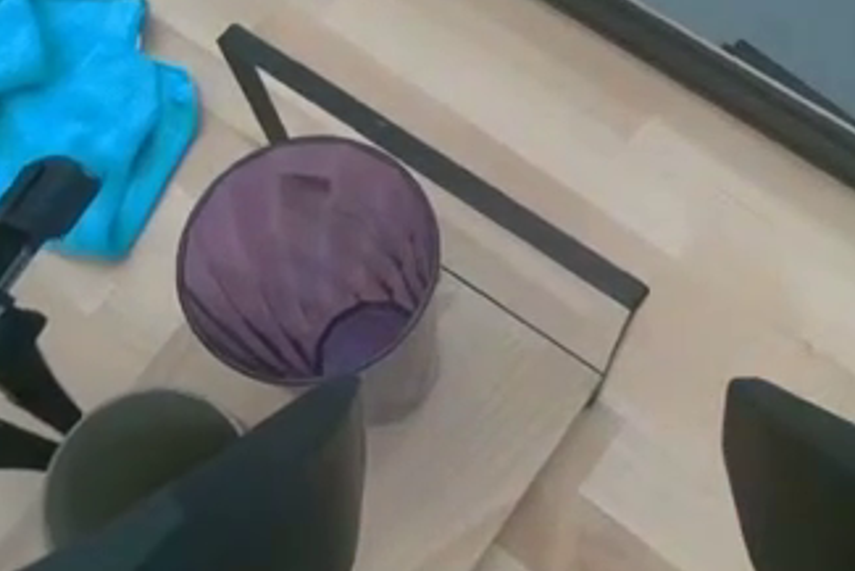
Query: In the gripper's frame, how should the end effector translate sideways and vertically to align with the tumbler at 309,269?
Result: Left 0.090 metres, down 0.075 metres
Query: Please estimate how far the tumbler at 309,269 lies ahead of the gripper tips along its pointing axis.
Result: About 0.269 metres
